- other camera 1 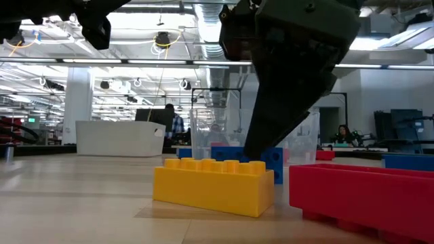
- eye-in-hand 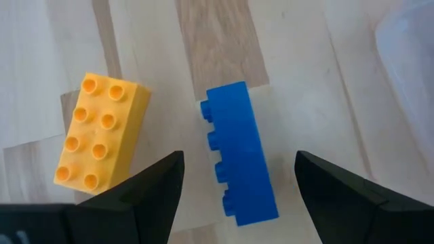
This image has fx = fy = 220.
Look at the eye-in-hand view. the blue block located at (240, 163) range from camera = 10.1 cm
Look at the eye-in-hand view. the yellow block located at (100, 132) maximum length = 6.1 cm
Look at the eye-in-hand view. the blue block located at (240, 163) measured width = 1.9 cm
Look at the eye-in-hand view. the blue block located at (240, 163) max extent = 6.5 cm
